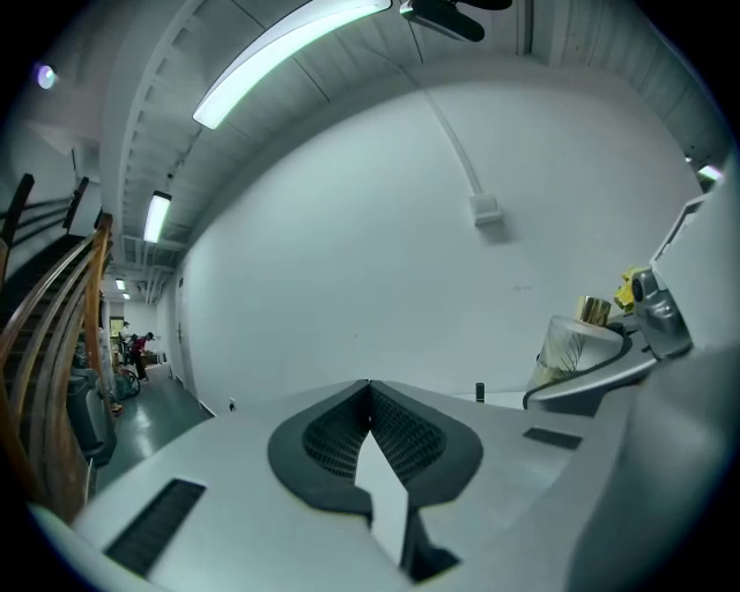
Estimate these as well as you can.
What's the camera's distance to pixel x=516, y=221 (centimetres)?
44.8 cm.
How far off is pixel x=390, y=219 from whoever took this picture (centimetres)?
62.2 cm.
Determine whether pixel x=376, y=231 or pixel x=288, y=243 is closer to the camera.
Pixel x=376, y=231.
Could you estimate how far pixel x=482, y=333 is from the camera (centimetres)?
47.8 cm.
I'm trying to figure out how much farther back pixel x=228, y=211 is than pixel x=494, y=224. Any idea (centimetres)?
75.4 cm.
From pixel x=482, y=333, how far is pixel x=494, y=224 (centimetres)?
35.3 cm.
